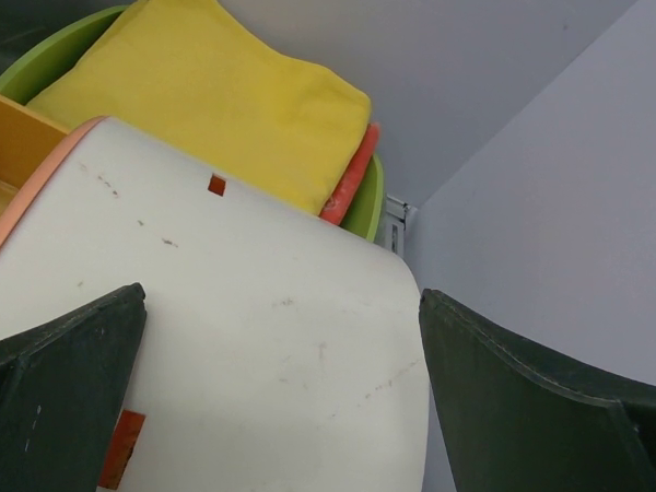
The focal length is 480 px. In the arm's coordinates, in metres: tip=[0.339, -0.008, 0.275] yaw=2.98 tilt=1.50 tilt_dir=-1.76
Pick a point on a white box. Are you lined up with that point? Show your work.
White box: pixel (260, 341)
Going straight down, the gripper lands at: (246, 335)
Error right in the picture ≈ 0.006 m
Error up in the picture ≈ -0.001 m
Picture right, in the arm's axes = (cos(yaw), sin(yaw)) = (cos(2.98), sin(2.98)) = (-0.987, 0.161)
Picture up, in the arm's axes = (-sin(yaw), cos(yaw)) = (-0.161, -0.987)
Move = error right × picture right + error up × picture up = 0.006 × (-0.987, 0.161) + (-0.001) × (-0.161, -0.987) = (-0.006, 0.002) m
Goal = tip + move = (0.339, -0.008) + (-0.006, 0.002) = (0.333, -0.006) m
Distance to move = √((-0.006)² + 0.002²) = 0.006 m
Lined up (within 0.02 m)? 0.006 < 0.02, so yes
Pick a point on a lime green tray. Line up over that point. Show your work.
Lime green tray: pixel (59, 51)
Going straight down, the gripper lands at: (246, 335)
Error right in the picture ≈ -0.148 m
Error up in the picture ≈ 0.328 m
Picture right, in the arm's axes = (cos(yaw), sin(yaw)) = (cos(2.98), sin(2.98)) = (-0.987, 0.161)
Picture up, in the arm's axes = (-sin(yaw), cos(yaw)) = (-0.161, -0.987)
Move = error right × picture right + error up × picture up = -0.148 × (-0.987, 0.161) + 0.328 × (-0.161, -0.987) = (0.093, -0.348) m
Goal = tip + move = (0.339, -0.008) + (0.093, -0.348) = (0.432, -0.356) m
Distance to move = √(0.093² + (-0.348)²) = 0.360 m
Lined up already (within 0.02 m)? 0.360 ≥ 0.02, so no
